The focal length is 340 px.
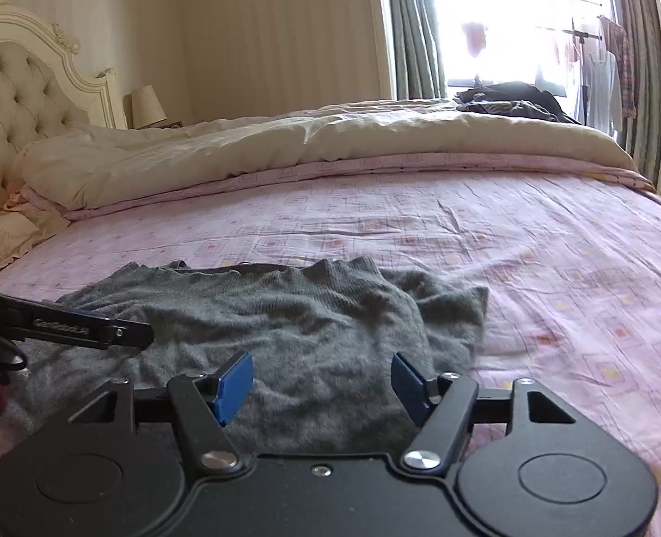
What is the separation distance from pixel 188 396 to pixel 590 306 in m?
0.292

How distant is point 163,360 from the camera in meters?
0.191

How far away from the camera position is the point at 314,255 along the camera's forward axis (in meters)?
0.357

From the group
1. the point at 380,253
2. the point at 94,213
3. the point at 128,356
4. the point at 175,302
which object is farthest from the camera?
the point at 94,213

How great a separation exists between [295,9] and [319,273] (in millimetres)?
2115

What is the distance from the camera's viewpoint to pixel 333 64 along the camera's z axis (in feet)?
5.905

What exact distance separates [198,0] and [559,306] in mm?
2729

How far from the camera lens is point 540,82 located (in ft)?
6.066

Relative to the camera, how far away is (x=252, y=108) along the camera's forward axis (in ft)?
6.921

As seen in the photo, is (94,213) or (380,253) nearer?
(380,253)

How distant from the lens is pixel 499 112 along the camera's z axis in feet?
2.631

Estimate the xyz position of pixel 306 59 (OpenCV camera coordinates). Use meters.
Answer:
(-0.141, -1.281, 1.829)

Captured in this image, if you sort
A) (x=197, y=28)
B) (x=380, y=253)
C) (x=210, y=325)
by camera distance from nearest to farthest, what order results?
(x=210, y=325) → (x=380, y=253) → (x=197, y=28)

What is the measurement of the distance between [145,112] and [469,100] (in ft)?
5.274

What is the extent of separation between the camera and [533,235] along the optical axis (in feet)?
1.096

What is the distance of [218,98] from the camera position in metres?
2.138

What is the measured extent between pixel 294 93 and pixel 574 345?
2160mm

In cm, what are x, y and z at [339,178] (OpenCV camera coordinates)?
(1.7, -16.7, 62.6)

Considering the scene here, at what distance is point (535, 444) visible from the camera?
0.176ft

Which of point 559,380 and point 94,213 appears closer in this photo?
point 559,380

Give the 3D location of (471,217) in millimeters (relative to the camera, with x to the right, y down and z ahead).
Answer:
(171, -63, 391)

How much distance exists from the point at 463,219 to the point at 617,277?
19.5 cm
